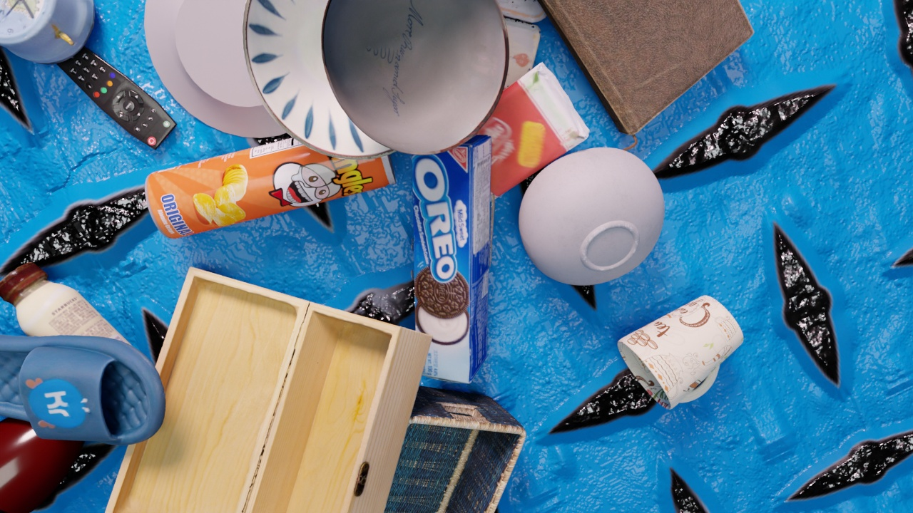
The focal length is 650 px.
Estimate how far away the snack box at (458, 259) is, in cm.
59.9
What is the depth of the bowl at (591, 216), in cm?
59.1
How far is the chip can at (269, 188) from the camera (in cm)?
59.3
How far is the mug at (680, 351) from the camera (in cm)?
65.6
